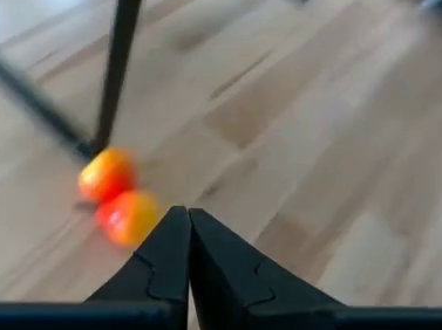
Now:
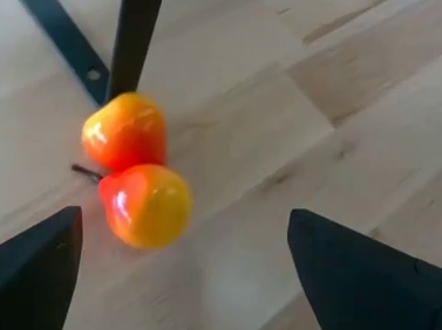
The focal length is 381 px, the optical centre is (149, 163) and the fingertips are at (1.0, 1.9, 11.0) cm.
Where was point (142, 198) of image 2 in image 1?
[128, 213]
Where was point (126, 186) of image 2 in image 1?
[116, 208]
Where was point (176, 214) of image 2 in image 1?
[151, 221]
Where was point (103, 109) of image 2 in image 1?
[93, 163]
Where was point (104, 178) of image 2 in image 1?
[99, 208]
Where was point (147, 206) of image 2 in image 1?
[132, 217]
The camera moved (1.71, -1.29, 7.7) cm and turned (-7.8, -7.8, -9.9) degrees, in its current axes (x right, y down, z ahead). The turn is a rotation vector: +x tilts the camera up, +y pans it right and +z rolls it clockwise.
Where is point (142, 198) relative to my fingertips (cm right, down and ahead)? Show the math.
In image 1: (128, 213)
Lens distortion: small
Corrected for the turn = (128, 213) rotated by (7.8, 7.8, 9.9) degrees = (176, 161)
Shift in y = 161 - 198 = -37 px
Pixels from centre = 161 - 163 = -2 px
Depth = (focal length × move down - pixels from centre × move ahead) / shift = (381 × (-1.29) - (-2) × 7.7) / (-37) = (-491.49 - (-15.4)) / (-37) = -476.09 / (-37) = 12.9 cm
Right of the camera = (x - centre x) × depth / focal length = (142 - 149) × 12.9 / 381 = -0.2 cm
Down from the camera = (y - centre y) × depth / focal length = (198 - 163) × 12.9 / 381 = 1.2 cm
Offset = (right, down, depth) - fingertips = (-0.2, 1.2, 12.9) - (1.0, 1.9, 11.0) = (-1.2, -0.7, 1.9) cm
Between the fingers? no
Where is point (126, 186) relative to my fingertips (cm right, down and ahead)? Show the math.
In image 1: (116, 208)
Lens distortion: small
Corrected for the turn = (116, 208) rotated by (7.8, 7.8, 9.9) degrees = (165, 154)
Shift in x = 165 - 126 = 39 px
Pixels from centre = 165 - 149 = 16 px
Depth = (focal length × move right - pixels from centre × move ahead) / shift = (381 × 1.71 - 16 × 7.7) / 39 = (651.51 - 123.2) / 39 = 528.31 / 39 = 13.5 cm
Right of the camera = (x - centre x) × depth / focal length = (126 - 149) × 13.5 / 381 = -0.8 cm
Down from the camera = (y - centre y) × depth / focal length = (186 - 163) × 13.5 / 381 = 0.8 cm
Offset = (right, down, depth) - fingertips = (-0.8, 0.8, 13.5) - (1.0, 1.9, 11.0) = (-1.8, -1.1, 2.5) cm
Between the fingers? no
